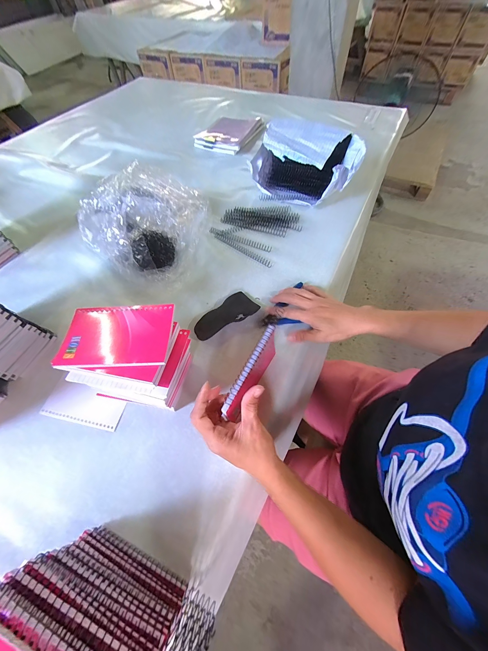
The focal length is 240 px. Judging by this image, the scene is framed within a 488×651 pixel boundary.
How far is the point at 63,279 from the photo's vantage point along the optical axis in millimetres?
507

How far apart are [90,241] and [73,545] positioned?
1.536 ft

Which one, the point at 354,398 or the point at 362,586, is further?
the point at 354,398

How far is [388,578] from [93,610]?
27.0cm

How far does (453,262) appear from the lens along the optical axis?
1.48m

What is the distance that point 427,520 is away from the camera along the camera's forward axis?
0.668 feet

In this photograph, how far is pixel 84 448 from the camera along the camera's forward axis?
1.139 feet

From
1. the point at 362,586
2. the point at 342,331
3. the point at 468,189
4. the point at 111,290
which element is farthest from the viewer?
the point at 468,189

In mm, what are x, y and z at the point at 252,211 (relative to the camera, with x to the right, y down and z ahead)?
(20, -275, 579)

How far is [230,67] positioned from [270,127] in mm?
1444

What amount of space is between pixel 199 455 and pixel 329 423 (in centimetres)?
28.7

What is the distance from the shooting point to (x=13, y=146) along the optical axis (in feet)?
2.65

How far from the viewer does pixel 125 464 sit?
0.33 metres

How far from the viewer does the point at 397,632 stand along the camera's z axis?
0.23 meters

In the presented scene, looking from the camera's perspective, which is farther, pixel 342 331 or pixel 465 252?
pixel 465 252

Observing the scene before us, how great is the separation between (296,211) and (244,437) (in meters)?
0.51

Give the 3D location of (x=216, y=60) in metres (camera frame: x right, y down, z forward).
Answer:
(-0.168, -1.597, 1.451)

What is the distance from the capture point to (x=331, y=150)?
50.2 cm

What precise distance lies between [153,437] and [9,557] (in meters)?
0.19

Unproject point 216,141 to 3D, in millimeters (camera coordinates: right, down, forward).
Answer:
(-84, -551, 724)

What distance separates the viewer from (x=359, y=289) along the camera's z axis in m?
1.40

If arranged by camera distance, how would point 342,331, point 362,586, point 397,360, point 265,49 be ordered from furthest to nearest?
point 265,49, point 397,360, point 342,331, point 362,586

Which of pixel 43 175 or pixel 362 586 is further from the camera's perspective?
pixel 43 175
